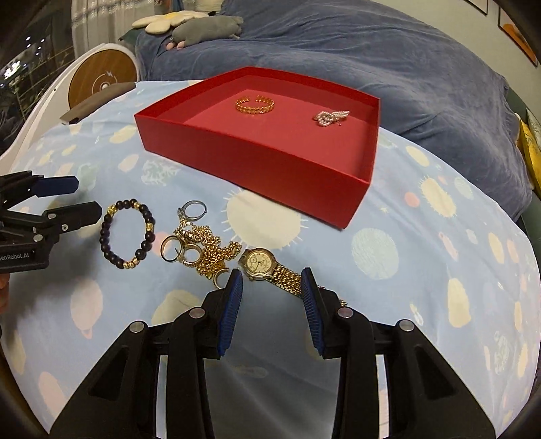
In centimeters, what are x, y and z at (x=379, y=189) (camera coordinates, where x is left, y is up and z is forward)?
(-11.3, 3.1, 19.5)

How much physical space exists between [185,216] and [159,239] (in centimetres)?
2.9

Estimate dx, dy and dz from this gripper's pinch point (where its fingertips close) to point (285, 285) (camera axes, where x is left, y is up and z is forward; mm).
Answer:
(-9, -7, 3)

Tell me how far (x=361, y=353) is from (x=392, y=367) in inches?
0.64

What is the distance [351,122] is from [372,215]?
7.16 inches

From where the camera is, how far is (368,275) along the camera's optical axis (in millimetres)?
140

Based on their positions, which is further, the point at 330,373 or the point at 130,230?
the point at 130,230

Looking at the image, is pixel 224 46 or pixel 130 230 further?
pixel 224 46

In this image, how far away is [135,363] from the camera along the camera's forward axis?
0.044m

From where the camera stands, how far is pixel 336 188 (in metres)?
0.132

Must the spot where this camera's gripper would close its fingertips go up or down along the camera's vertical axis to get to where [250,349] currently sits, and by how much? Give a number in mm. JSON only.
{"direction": "down", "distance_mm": 40}

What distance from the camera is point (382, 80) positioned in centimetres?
56.6

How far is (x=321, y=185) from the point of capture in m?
0.137

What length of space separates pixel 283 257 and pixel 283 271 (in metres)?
0.011

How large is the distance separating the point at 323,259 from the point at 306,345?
0.063 meters

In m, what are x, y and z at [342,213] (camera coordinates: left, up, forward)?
(-0.052, 0.004, 0.146)

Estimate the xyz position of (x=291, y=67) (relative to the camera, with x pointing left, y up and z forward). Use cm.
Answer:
(-7.9, 57.0, 62.3)

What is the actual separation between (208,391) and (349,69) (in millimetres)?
888

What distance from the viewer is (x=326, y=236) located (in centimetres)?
15.9

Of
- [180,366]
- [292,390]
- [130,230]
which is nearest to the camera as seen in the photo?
[180,366]

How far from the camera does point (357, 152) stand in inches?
9.10

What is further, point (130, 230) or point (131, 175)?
point (131, 175)

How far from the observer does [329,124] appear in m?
0.267

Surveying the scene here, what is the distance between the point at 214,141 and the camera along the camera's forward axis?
5.96 inches

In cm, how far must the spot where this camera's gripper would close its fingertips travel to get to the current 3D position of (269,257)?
1.6

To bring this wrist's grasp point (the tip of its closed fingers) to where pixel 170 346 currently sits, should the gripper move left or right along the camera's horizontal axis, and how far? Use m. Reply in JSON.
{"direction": "left", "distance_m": 0.034}

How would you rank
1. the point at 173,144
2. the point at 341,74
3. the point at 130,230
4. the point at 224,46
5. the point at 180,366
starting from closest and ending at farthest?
the point at 180,366
the point at 130,230
the point at 173,144
the point at 341,74
the point at 224,46
